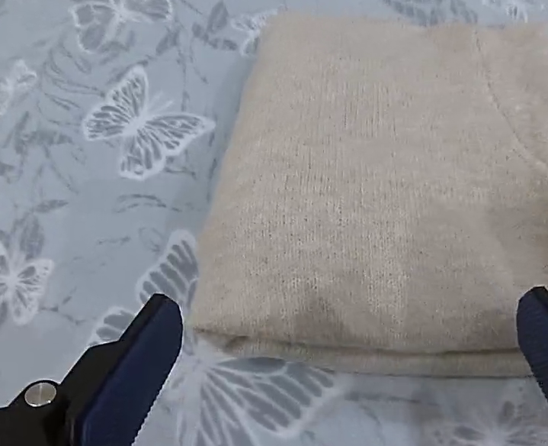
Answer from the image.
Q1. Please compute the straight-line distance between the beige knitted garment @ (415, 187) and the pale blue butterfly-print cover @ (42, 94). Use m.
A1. Roughly 0.364 meters.

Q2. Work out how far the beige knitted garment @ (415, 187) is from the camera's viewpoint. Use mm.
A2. Roughly 230 millimeters.

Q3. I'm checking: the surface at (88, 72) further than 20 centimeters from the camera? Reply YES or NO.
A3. YES.

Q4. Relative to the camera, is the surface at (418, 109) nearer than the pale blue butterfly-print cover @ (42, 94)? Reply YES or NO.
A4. YES.

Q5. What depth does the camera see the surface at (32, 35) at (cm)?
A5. Roughly 46.6 centimeters.

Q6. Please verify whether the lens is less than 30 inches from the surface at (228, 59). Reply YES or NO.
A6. YES.

